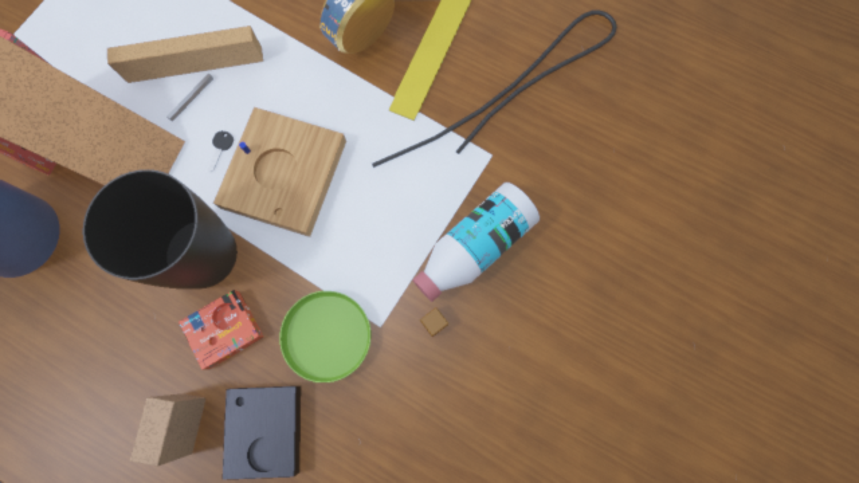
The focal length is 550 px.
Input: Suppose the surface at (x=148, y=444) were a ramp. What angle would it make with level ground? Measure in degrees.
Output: 0
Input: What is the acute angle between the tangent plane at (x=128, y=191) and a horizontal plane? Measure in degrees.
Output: 89
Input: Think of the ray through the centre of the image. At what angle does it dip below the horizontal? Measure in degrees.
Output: 77
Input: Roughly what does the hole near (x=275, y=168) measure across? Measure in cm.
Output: 4.7
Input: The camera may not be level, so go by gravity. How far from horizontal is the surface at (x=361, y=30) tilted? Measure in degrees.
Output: 90
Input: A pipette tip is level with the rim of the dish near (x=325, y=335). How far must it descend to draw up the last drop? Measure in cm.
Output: 1.2
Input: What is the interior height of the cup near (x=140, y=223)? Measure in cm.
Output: 12.5
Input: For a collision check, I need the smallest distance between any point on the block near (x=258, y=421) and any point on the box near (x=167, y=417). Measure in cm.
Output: 2.8
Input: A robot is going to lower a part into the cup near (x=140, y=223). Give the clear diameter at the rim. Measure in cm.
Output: 9.2
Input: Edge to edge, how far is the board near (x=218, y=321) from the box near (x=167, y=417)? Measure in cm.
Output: 2.7
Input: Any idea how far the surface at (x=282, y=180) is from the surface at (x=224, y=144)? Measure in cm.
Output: 8.4
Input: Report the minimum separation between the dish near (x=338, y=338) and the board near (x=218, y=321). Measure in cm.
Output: 2.0
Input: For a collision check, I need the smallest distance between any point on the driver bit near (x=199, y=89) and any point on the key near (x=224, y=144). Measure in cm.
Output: 4.7
